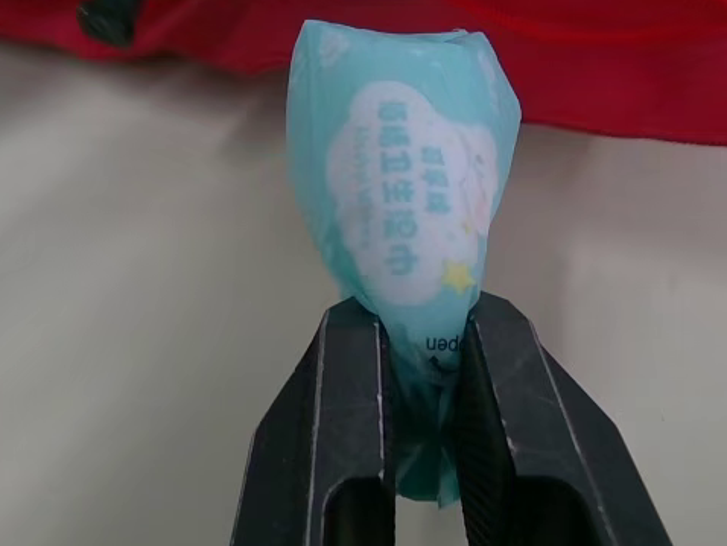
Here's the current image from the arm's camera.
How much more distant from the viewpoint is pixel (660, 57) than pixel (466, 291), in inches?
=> 2.8 inches
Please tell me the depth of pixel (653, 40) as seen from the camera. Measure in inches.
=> 5.7 inches
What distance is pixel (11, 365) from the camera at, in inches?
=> 5.8 inches
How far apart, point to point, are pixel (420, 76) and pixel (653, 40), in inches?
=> 3.5 inches
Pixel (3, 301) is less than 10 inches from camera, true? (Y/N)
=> Y
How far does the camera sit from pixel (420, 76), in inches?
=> 3.5 inches
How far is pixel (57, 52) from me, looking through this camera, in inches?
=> 8.5 inches
